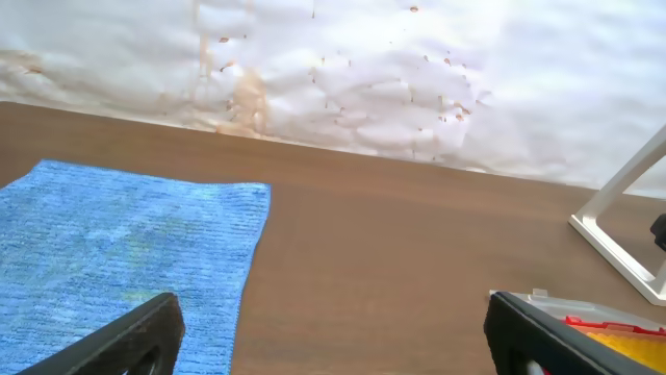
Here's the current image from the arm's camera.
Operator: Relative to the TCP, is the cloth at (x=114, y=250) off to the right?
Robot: no
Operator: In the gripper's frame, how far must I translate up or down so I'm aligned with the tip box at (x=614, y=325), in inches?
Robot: down 7.9 inches
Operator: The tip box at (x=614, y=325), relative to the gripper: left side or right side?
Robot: right
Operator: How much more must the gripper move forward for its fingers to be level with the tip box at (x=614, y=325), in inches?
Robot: 7.4 inches
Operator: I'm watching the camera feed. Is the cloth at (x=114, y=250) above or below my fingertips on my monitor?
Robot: above
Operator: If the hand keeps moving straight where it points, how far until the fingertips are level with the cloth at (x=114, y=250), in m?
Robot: 0.182 meters
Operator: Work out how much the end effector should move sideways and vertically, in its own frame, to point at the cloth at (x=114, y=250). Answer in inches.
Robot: left 8.6 inches / down 5.0 inches
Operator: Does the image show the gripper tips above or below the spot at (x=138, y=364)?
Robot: above
